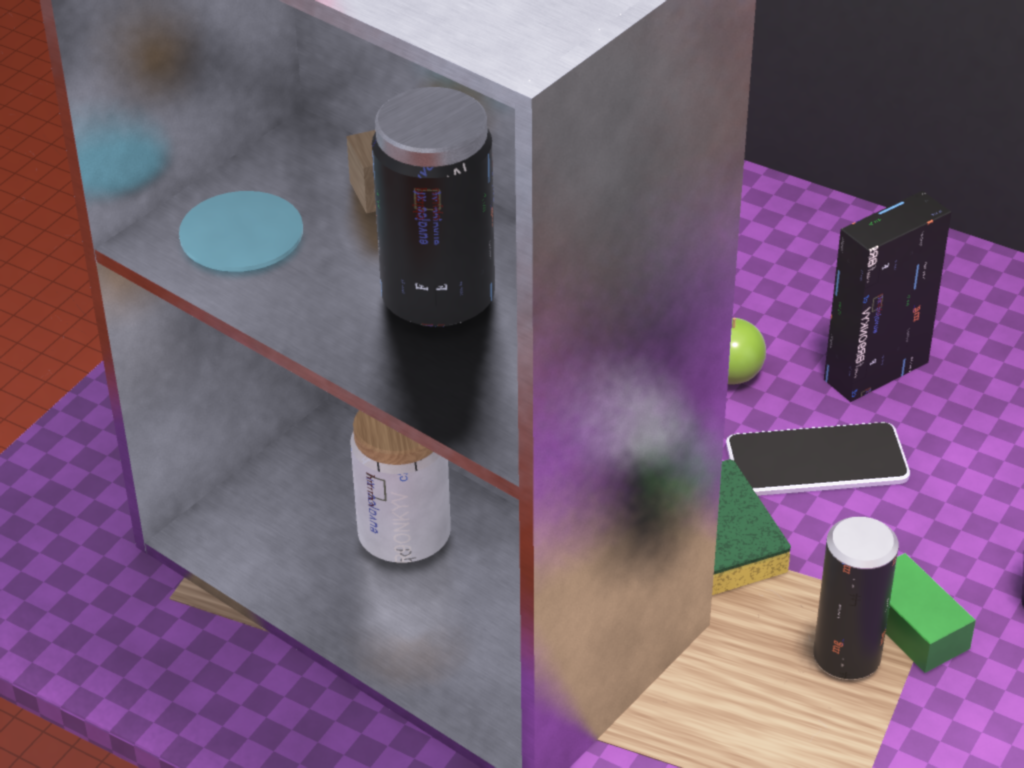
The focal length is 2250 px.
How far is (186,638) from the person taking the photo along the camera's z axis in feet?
5.851

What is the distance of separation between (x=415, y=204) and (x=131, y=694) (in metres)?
0.495

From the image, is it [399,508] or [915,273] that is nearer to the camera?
[399,508]

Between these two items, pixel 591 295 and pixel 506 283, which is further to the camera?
pixel 506 283

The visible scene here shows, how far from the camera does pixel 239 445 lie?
6.208ft

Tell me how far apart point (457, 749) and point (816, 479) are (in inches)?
16.19

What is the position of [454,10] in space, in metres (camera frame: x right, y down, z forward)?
(-0.033, -0.217, 1.305)

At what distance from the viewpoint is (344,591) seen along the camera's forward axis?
1.801 m

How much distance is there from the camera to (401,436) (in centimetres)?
175.1

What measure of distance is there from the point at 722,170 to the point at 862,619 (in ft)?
1.347

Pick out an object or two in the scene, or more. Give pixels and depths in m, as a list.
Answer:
- can (855,597): 1.676 m
- coaster (241,231): 1.644 m

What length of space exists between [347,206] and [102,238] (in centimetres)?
18.1

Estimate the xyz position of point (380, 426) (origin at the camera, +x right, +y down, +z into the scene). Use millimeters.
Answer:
(-103, 33, 1760)

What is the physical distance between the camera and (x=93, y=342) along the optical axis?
11.463ft

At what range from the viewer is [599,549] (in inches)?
61.41

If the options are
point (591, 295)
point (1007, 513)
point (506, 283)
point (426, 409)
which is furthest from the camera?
point (1007, 513)

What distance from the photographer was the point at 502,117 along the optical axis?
1.614m

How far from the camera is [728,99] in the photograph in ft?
4.678
